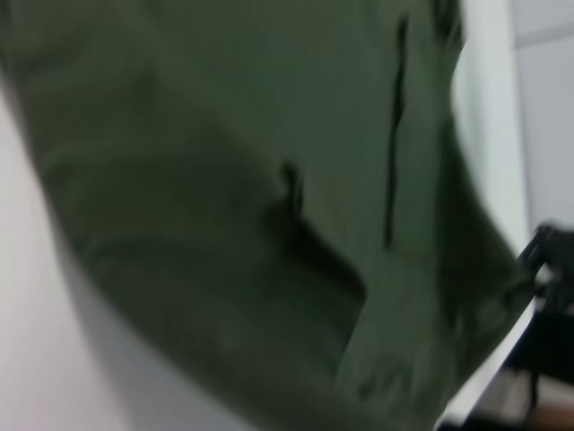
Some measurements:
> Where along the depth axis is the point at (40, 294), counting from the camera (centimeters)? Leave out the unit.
16.5
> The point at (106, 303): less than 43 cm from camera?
yes
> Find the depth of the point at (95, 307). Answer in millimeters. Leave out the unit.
181
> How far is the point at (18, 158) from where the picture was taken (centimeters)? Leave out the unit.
16.3
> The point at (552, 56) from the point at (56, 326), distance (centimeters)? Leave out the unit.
79.4
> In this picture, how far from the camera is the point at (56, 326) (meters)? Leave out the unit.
0.169
